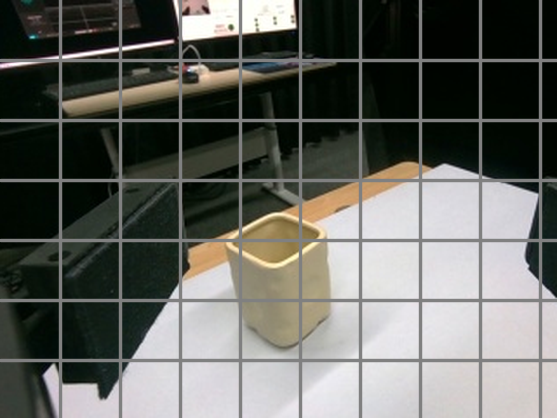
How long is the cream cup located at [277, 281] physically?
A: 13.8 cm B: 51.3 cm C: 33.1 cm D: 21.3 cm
A
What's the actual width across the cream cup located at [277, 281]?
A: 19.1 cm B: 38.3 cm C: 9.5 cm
C
